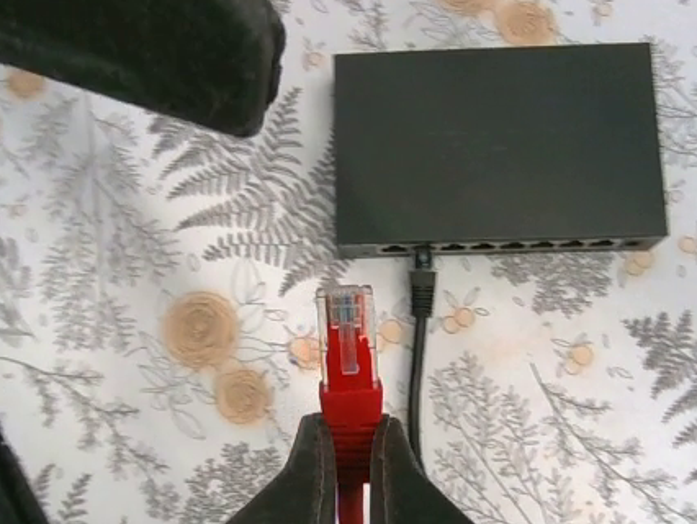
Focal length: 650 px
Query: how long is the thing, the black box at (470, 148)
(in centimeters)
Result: ~15.6 centimeters.
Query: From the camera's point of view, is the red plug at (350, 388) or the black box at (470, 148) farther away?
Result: The black box.
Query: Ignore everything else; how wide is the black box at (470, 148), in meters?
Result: ~0.101 meters.
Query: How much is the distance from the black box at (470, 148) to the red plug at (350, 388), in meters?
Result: ~0.211 meters.
